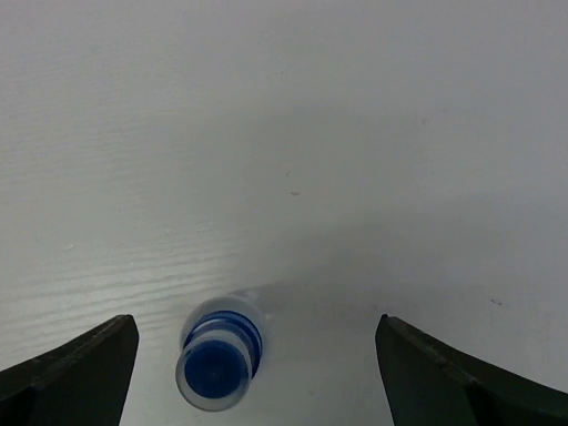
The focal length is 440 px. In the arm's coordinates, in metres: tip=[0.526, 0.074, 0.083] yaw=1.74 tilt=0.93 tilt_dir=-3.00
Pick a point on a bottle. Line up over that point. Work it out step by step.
Bottle: pixel (224, 338)
Where the gripper would land: (253, 325)
Offset right in the image ≈ -0.007 m
Offset up in the image ≈ -0.001 m
Image right, in the arm's axes = (cos(yaw), sin(yaw)) = (cos(1.74), sin(1.74)) = (-0.168, 0.986)
Image up, in the arm's axes = (-sin(yaw), cos(yaw)) = (-0.986, -0.168)
Move = offset right · image right + offset up · image up = -0.007 · (-0.168, 0.986) + (-0.001) · (-0.986, -0.168) = (0.002, -0.007) m
Goal = tip + move = (0.526, 0.074) + (0.002, -0.007) = (0.528, 0.067) m
Length of the move = √(0.002² + (-0.007)²) = 0.007 m
Lined up before moving (within 0.02 m)? 0.007 < 0.02, so yes
